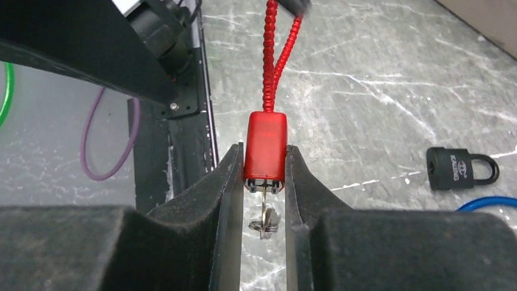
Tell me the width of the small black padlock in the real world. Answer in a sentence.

I'd put it at 51 millimetres.

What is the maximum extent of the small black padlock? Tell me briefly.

92 millimetres end to end.

